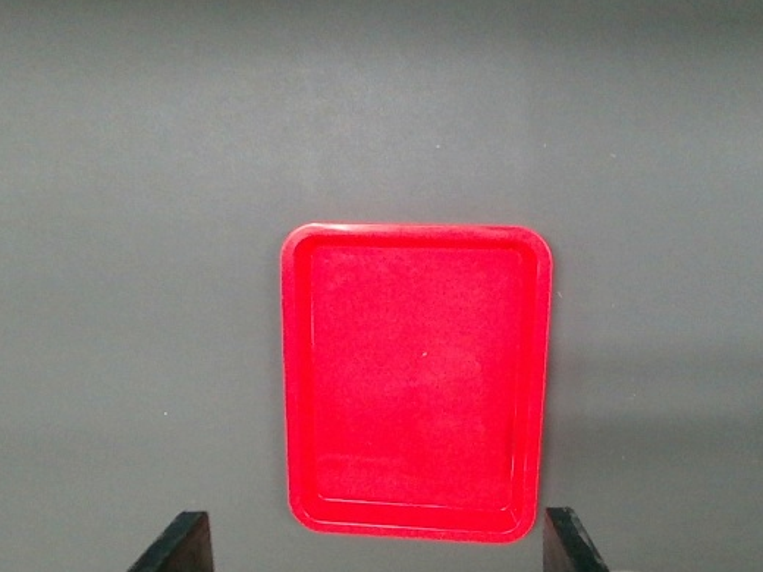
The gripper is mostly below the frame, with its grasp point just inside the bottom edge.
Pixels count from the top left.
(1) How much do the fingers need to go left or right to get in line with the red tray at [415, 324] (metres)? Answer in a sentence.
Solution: The off-center distance of the red tray from the gripper centerline is 0.010 metres right.
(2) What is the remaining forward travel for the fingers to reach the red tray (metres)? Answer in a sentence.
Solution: Along where the gripper points, the separation between its tips and the red tray is 0.431 metres.
